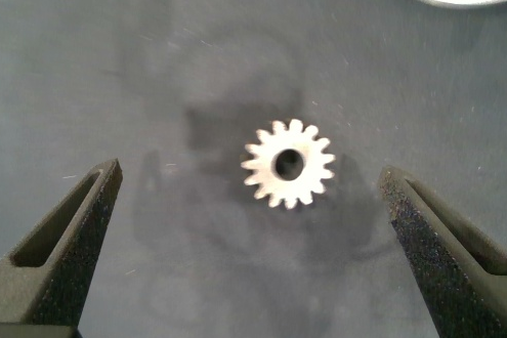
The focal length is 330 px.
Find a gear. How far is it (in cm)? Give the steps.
Pixel: (289, 140)
Edge pixels: (285, 205), (290, 122)
Apparent size = sqrt((290 - 285)^2 + (205 - 122)^2) = 83 px
Real size ≈ 3.9 cm
Depth = focal length * real size / apparent size = 330 * 3.9 / 83 = 15.5 cm
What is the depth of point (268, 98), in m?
0.172
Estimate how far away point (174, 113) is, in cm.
17.4
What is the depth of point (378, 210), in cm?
18.5
